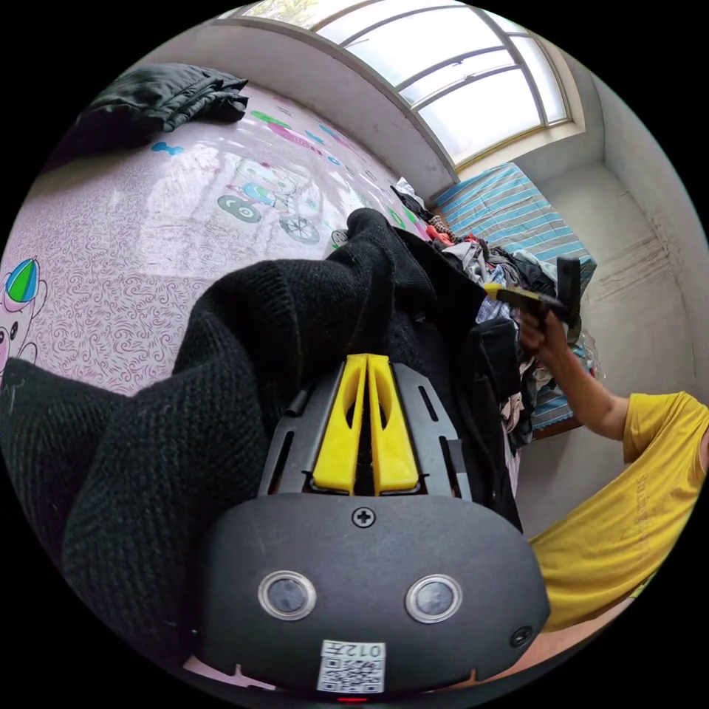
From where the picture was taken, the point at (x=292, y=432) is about seventy-seven millimetres away.
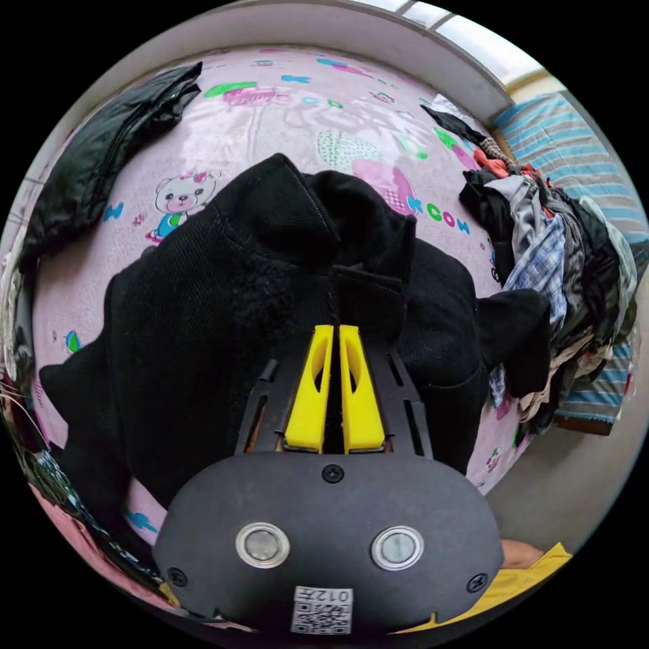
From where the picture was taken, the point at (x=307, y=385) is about eighty-two millimetres away.
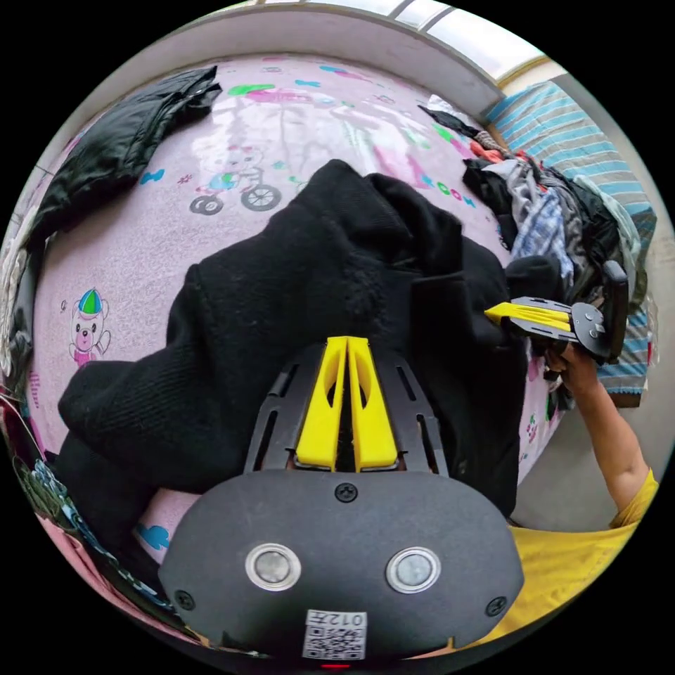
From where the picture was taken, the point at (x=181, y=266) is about one hundred eighty-nine millimetres away.
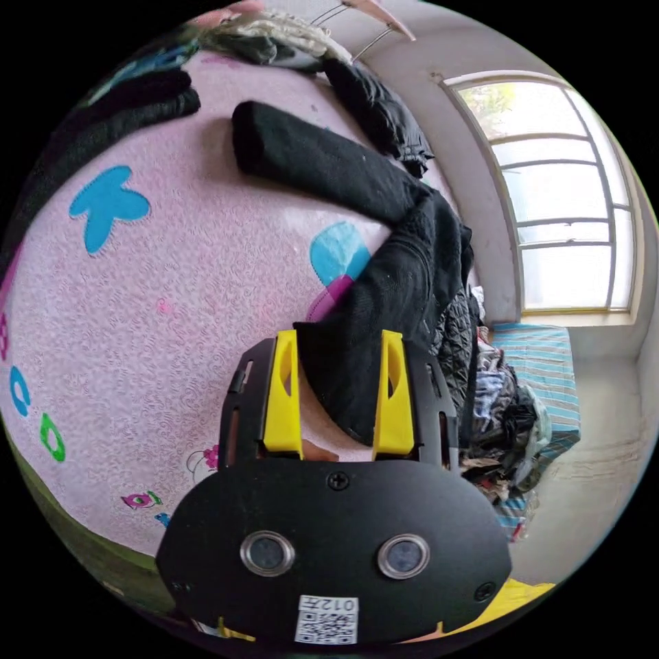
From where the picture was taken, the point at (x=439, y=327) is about four hundred twenty-six millimetres away.
